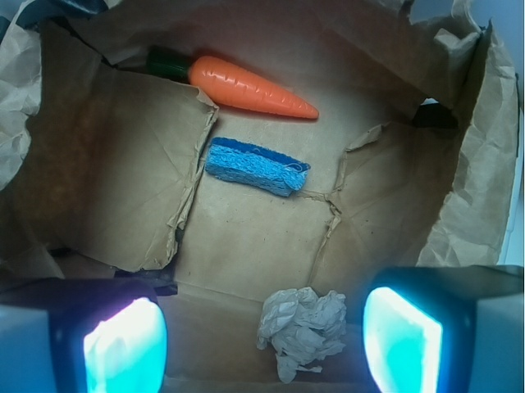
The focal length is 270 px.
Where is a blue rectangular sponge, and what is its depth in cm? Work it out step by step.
Pixel: (257, 165)
Opposite edges: (208, 154), (304, 180)
Size in the image = sqrt((304 - 208)^2 + (180 - 154)^2) = 99 px
Physical size: about 6.6 cm
Distance = focal length * physical size / size in the image = 270 * 6.6 / 99 = 18.0 cm
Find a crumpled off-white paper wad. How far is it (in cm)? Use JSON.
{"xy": [303, 331], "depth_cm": 14.6}
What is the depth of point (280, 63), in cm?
19.0
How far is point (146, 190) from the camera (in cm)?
20.6
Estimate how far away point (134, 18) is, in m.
0.154
